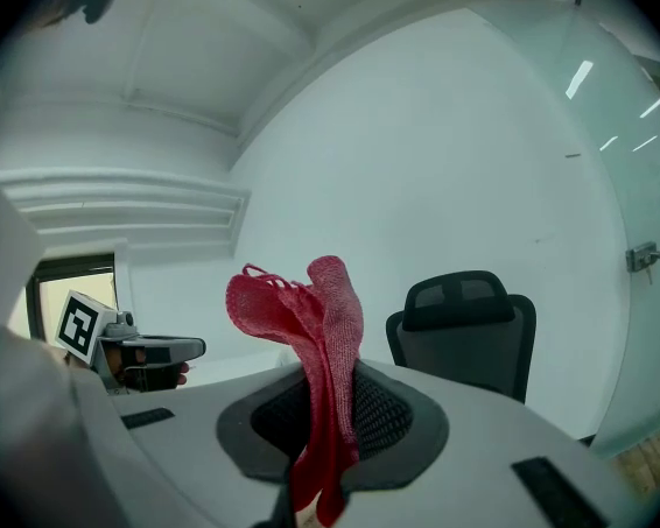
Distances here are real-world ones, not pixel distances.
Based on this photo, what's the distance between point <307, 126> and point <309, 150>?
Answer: 20.1 centimeters
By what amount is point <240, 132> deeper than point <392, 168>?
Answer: 98.0 centimeters
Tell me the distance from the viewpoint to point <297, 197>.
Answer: 105.1 centimeters
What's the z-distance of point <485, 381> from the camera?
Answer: 39.9 centimeters
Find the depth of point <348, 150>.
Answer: 82.6 centimeters
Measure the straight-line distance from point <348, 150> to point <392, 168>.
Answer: 27.3 centimeters
